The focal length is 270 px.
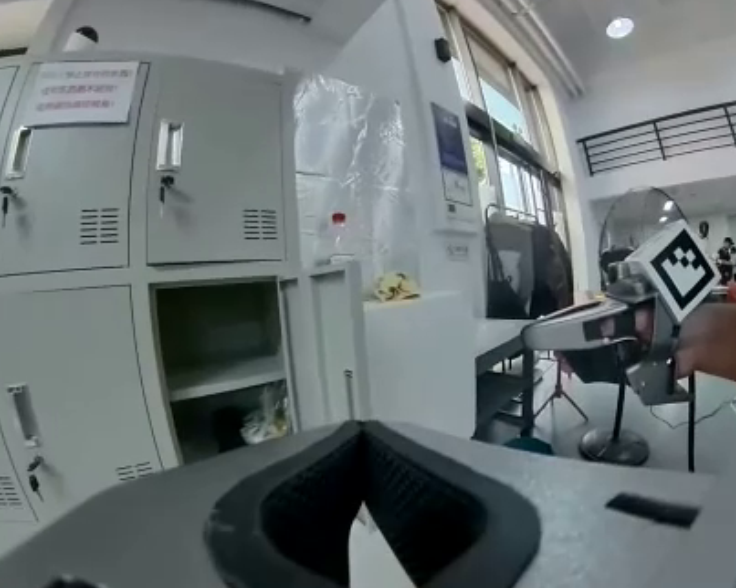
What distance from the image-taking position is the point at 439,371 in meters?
0.740

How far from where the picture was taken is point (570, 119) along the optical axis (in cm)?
457.0

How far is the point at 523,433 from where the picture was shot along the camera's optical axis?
4.564 ft

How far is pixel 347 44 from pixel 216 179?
54.72 inches

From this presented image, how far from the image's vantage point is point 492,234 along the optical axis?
5.985 ft

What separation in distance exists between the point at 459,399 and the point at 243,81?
1.017 metres

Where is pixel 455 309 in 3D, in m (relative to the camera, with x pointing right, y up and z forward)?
(0.256, -0.046, 0.788)

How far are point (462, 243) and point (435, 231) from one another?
28.2 centimetres

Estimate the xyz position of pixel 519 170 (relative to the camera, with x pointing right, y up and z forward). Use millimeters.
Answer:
(1961, 1579, 3138)

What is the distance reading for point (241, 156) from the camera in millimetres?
487

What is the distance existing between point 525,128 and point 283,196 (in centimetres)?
450.3

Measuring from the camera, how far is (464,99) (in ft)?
7.677

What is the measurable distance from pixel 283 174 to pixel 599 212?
634.0 centimetres

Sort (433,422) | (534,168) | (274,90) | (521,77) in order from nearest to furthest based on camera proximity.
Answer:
(274,90) → (433,422) → (534,168) → (521,77)

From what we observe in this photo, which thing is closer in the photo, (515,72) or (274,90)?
(274,90)

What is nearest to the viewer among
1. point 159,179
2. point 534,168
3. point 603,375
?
point 603,375

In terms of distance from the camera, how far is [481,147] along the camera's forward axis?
2.545 metres

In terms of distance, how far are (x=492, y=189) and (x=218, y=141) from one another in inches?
108.11

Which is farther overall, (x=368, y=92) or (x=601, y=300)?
(x=368, y=92)

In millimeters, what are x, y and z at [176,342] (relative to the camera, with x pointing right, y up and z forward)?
(-538, -139, 674)

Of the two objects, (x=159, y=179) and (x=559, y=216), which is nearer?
(x=159, y=179)

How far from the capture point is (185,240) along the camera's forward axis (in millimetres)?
426

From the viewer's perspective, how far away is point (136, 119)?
1.186ft
